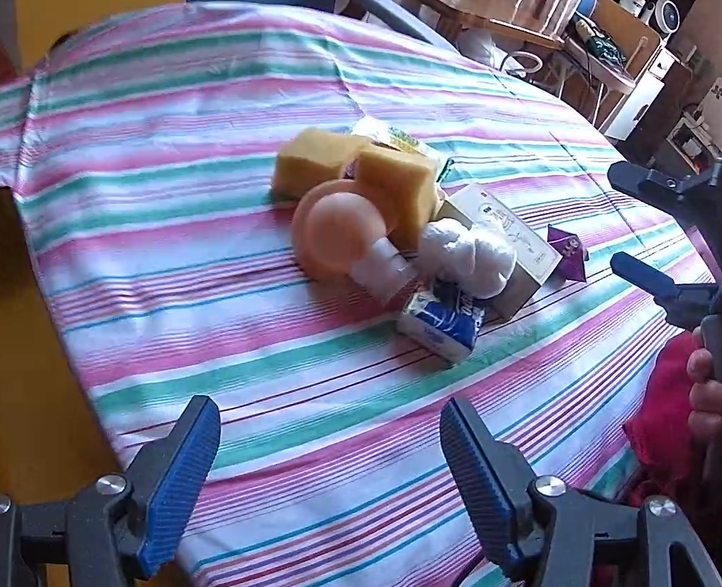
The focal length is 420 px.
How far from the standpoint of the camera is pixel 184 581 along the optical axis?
6.23 inches

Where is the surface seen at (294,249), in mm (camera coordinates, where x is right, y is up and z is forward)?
(-47, 31, 293)

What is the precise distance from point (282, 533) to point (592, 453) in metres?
0.234

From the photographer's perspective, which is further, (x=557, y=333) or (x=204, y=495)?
(x=557, y=333)

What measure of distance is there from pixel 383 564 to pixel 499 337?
0.187 m

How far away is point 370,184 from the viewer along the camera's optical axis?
28.7 centimetres

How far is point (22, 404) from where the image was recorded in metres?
0.175

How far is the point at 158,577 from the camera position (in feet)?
0.508

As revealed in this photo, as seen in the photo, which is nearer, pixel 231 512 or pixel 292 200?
pixel 231 512

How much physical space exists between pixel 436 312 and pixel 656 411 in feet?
0.575

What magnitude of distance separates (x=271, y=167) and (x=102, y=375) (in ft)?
0.726

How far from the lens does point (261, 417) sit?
22.1cm

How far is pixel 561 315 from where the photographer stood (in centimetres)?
34.4

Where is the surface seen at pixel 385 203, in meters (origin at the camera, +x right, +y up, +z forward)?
(0.017, 0.063, 0.285)

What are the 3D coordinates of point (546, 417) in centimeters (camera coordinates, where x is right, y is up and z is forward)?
(13.8, -9.1, 27.8)

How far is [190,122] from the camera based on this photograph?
0.343 meters

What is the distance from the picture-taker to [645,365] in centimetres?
34.2

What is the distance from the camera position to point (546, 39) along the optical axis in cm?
99.8

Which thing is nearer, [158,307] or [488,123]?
[158,307]

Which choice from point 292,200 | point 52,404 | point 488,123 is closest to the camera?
point 52,404

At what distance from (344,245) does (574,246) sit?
230 millimetres

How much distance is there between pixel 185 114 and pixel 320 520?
359mm

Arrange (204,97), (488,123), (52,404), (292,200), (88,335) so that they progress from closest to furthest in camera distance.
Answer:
(52,404) → (88,335) → (292,200) → (204,97) → (488,123)
